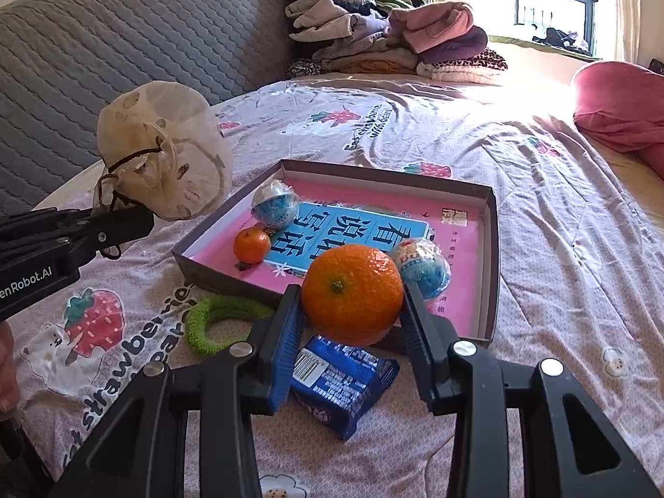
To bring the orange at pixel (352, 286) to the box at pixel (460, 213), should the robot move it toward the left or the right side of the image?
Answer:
right
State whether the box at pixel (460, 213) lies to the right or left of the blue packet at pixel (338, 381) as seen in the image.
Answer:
right
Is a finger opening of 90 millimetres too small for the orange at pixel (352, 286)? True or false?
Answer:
false
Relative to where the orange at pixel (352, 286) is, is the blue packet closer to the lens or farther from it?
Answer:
farther
